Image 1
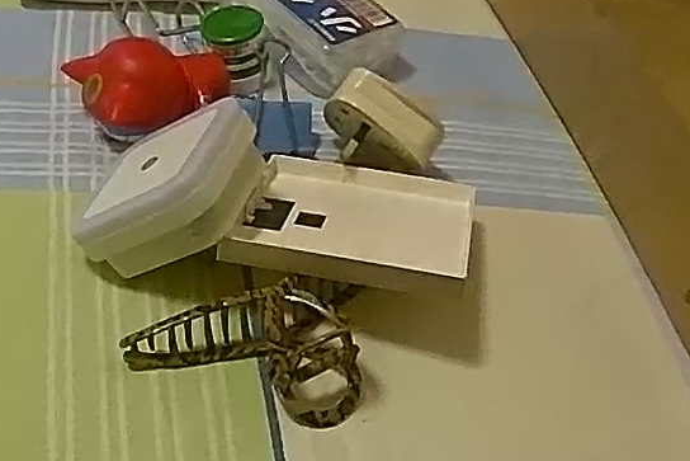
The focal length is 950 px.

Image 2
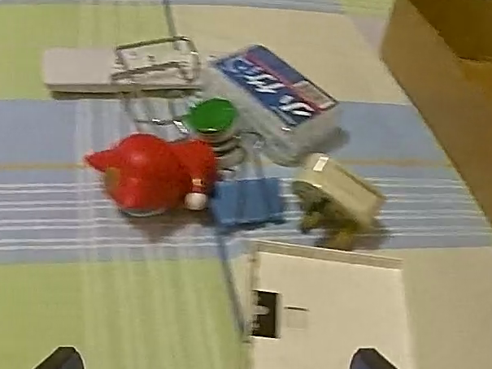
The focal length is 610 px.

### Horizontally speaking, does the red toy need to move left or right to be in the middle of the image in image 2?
Right

